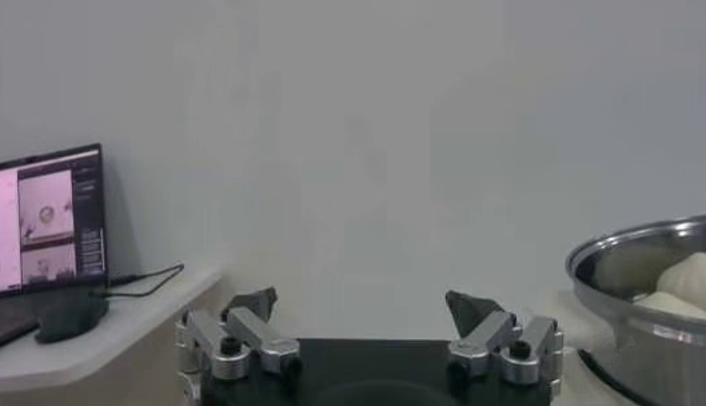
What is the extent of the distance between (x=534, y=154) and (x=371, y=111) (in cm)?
25.7

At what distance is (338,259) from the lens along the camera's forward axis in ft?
2.412

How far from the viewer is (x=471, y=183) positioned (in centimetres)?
68.4

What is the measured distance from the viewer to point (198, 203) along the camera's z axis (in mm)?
767

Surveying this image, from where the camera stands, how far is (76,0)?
2.513ft

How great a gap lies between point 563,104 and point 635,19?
14.9 cm

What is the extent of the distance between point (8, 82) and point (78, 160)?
235 millimetres

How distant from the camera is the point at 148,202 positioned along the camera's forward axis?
78.4 cm

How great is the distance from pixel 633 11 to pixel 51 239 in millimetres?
994

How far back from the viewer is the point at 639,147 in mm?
635

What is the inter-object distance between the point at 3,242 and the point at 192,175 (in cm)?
36.8

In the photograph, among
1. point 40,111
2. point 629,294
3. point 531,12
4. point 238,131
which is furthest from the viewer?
point 40,111

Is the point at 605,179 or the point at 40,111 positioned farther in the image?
the point at 40,111

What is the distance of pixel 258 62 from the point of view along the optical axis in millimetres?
724

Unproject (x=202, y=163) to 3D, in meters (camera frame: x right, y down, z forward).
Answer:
(-0.263, -0.069, 0.759)

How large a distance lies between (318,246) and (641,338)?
19.98 inches

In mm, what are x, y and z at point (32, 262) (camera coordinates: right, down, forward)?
(-563, 104, 759)

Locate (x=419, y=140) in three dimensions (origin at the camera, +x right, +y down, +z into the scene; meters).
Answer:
(0.105, -0.098, 0.691)

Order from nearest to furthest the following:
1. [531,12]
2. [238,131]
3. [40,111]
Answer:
[531,12], [238,131], [40,111]

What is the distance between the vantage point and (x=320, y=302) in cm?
74.8

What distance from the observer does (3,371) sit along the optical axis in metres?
0.451

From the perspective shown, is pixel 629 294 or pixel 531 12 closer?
pixel 629 294
